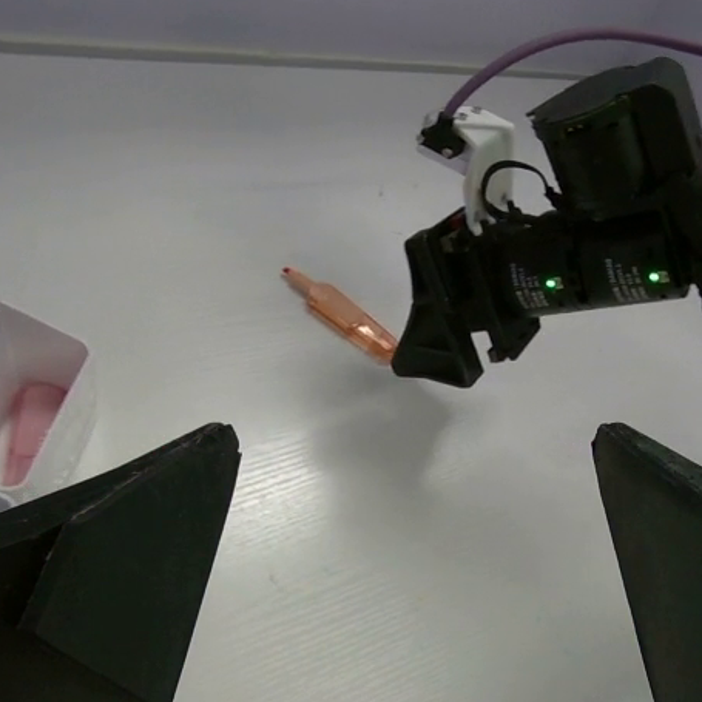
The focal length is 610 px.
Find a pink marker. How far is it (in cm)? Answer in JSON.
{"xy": [37, 401], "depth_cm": 37.1}
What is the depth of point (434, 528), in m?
0.44
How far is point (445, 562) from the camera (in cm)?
42.8
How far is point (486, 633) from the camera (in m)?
0.41
